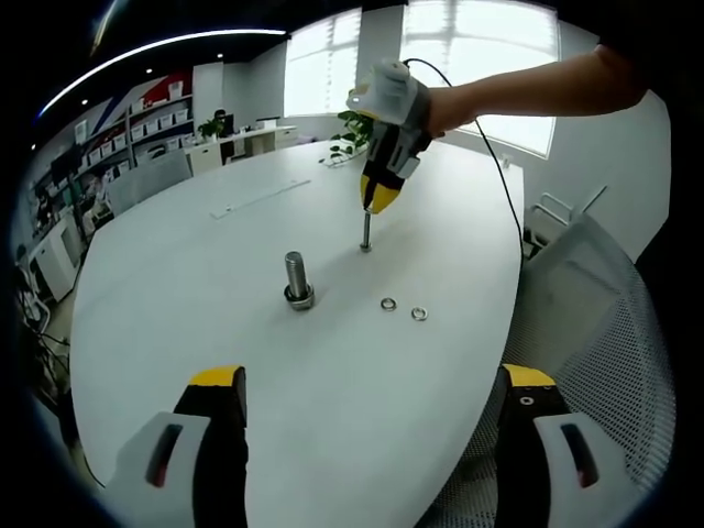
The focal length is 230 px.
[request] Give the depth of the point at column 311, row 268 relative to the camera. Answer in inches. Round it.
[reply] 12 inches.
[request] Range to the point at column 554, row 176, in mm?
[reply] 1664 millimeters.
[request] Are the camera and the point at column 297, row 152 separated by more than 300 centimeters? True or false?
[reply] False.
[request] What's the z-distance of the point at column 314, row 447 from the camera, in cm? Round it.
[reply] 14 centimeters.
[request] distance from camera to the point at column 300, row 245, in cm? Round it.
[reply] 36 centimeters.
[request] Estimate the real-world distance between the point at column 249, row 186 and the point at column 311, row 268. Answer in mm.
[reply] 469 millimeters.
